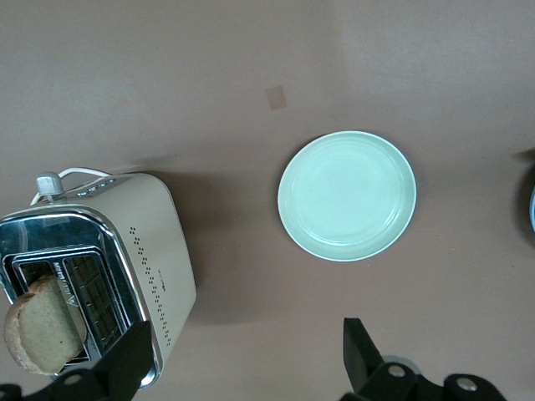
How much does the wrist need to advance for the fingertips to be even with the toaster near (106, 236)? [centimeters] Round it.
17 cm

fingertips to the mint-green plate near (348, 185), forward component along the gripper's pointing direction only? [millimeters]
325 mm

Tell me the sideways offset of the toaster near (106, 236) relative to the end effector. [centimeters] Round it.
16 cm left

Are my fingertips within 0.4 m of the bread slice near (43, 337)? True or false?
true

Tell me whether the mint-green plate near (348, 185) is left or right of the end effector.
right

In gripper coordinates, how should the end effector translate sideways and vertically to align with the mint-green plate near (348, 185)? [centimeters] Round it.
13 cm right and 6 cm up

